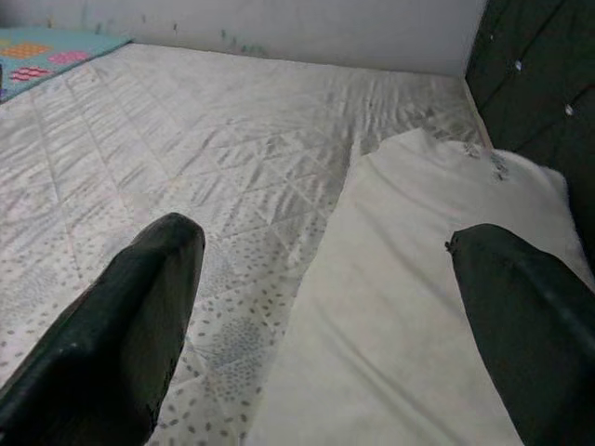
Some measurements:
Using depth, how far is the point at <578, 190> from the point at <388, 360>?
(A) 67.0 centimeters (B) 18.5 centimeters (C) 43.6 centimeters (D) 28.4 centimeters
C
distance from camera to the point at <459, 202>?
(A) 183.6 centimeters (B) 89.2 centimeters (C) 377.7 centimeters (D) 43.4 centimeters
D
Which is farther from the spot the photo was taken from, the point at <388, 360> or the point at <309, 306>?
(A) the point at <309, 306> (B) the point at <388, 360>
A
